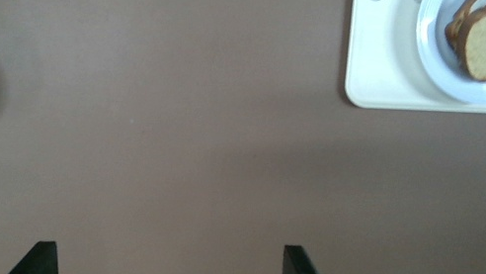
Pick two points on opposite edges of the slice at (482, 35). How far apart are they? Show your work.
Actual span ~ 9.9 cm
Opposite edges: (482, 8), (482, 80)
Apparent span = 80 - 8 = 72 px
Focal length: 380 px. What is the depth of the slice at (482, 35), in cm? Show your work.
Distance from the camera = focal length * actual span / apparent span = 380 * 9.9 / 72 = 52.2 cm
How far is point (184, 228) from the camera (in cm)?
59.2
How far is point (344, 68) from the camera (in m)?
0.564
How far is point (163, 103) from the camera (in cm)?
56.5
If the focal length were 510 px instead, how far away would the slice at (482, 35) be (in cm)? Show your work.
Distance from the camera = focal length * actual span / apparent span = 510 * 9.9 / 72 = 70.1 cm
